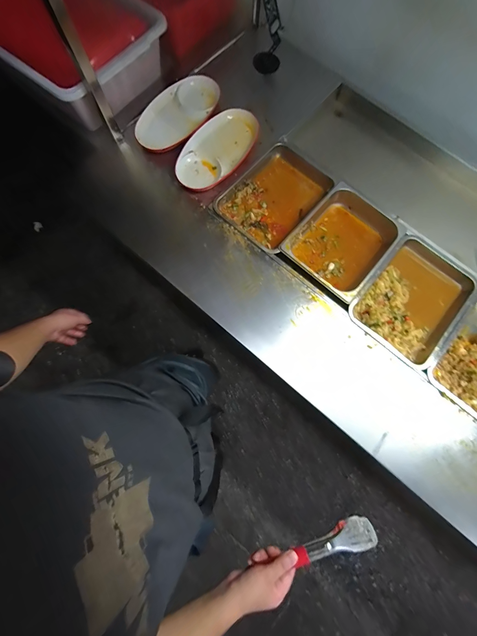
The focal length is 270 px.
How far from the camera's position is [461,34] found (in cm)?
109.6

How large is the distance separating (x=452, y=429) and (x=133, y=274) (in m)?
1.436

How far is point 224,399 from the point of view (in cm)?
140.1

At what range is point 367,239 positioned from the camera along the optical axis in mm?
859

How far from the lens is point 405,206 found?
108.6cm

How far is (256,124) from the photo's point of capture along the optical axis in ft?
2.863

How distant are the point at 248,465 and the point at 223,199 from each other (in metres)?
1.218

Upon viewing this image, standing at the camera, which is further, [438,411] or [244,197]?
[244,197]

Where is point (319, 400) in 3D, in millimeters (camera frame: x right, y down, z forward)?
(213, 217, 711)

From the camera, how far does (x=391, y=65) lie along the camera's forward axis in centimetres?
121.4

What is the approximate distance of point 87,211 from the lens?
1431 mm

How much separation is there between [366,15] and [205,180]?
1.101m

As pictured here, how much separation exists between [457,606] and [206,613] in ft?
4.853

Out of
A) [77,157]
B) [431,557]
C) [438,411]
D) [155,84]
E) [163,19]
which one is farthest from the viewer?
[431,557]

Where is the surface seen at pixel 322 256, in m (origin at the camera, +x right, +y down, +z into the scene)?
(0.264, -0.194, 0.842)

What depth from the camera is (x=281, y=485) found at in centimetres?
132.2

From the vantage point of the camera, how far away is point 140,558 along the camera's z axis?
0.263 metres

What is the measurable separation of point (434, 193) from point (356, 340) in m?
0.752

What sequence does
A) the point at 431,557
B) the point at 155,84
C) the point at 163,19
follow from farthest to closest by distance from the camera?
the point at 431,557 → the point at 155,84 → the point at 163,19

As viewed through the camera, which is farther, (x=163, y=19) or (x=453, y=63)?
(x=453, y=63)

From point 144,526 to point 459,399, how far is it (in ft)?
2.670

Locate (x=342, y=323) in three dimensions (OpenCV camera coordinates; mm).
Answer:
(285, 15, 740)
